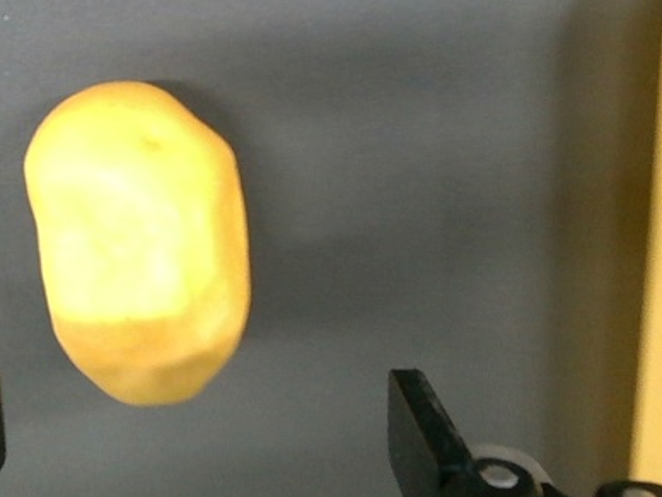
Would you mind estimating how wide the potato is? -> About 2.3 inches.
Tell me how far into the scene the potato sits, measured from the camera. -> About 6.8 inches.
How long is the potato in actual size? -> About 3.6 inches.
